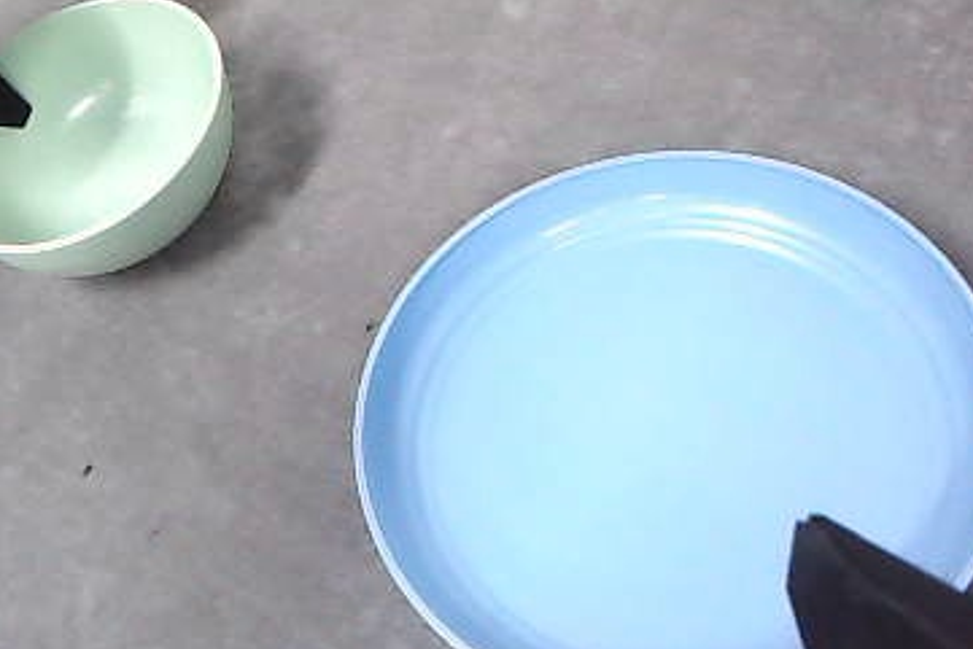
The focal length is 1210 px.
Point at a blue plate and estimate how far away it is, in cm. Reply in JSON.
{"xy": [685, 432], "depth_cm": 40.2}
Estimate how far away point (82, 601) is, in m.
0.441
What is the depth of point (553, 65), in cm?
51.8
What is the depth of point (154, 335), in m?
0.501
